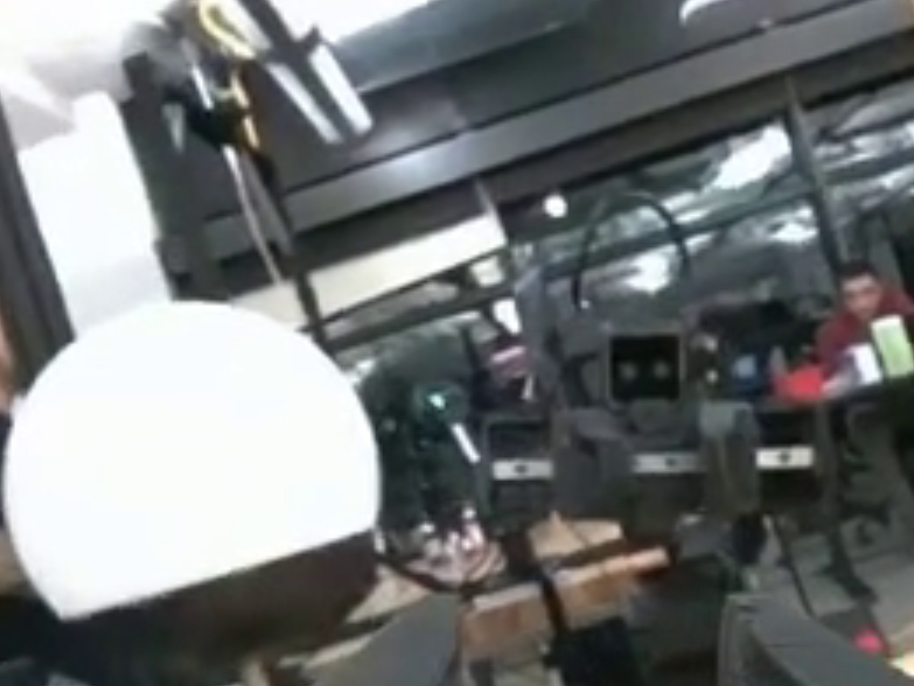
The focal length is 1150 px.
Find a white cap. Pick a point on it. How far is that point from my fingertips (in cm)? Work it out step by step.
Where the fingertips would meet: pixel (616, 656), depth ≈ 10.9 cm
White cap: pixel (187, 453), depth ≈ 56.9 cm
Forward = object depth − fingertip depth = 56.9 − 10.9 = 46.0 cm
Right of the fingertips ≈ -16.9 cm
Down from the fingertips ≈ -2.3 cm
Total distance = √(forward² + right² + down²) = √(46.0² + (-16.9)² + (-2.3)²) = 49.1 cm
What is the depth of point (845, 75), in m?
4.868
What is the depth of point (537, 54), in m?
4.991
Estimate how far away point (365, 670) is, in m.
0.088
